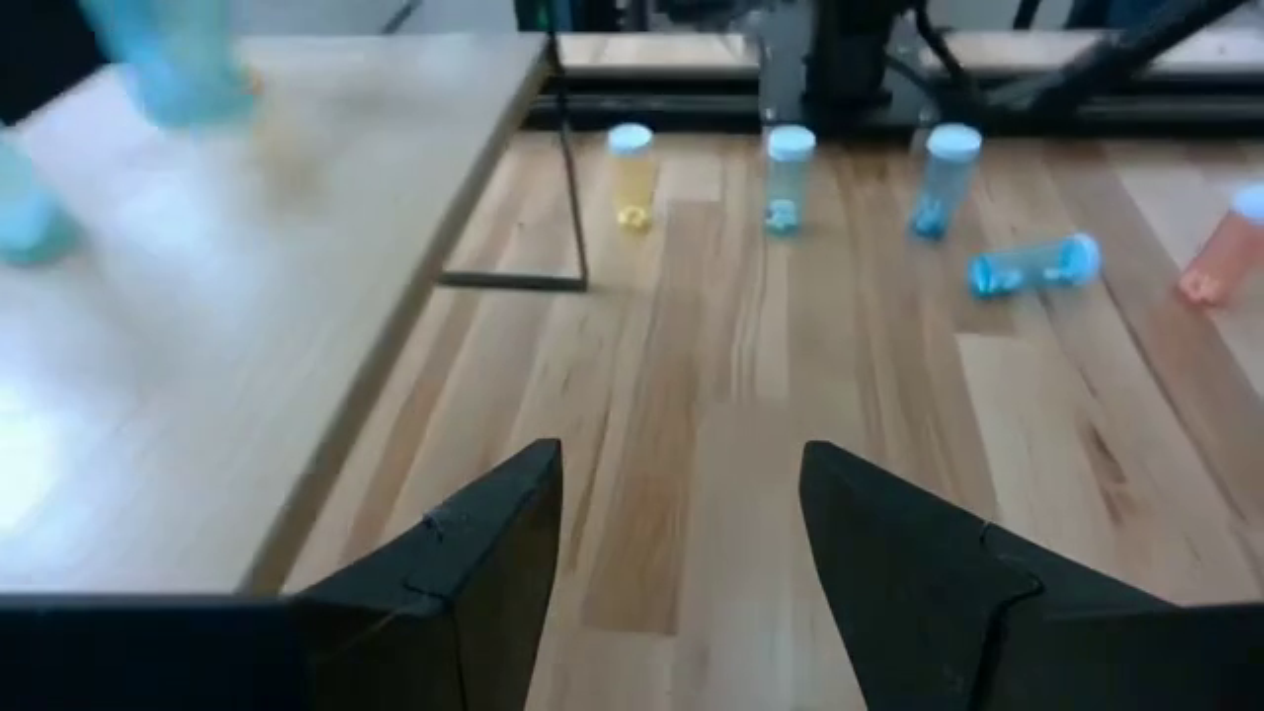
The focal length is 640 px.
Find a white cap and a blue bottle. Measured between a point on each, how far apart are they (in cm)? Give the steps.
White cap: pixel (629, 139), depth: about 37.9 cm
Blue bottle: pixel (954, 141), depth: about 35.5 cm
Difference across the image: about 18.3 cm
Depth difference = 37.9 - 35.5 = 2.4 cm
Straight-line distance = sqrt(difference across the image^2 + depth difference^2) = sqrt(18.3^2 + 2.4^2) = 18.5 cm
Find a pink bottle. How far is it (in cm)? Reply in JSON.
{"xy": [1231, 255], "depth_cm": 32.2}
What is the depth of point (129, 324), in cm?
16.6
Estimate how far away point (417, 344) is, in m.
0.360
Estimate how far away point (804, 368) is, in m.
0.329
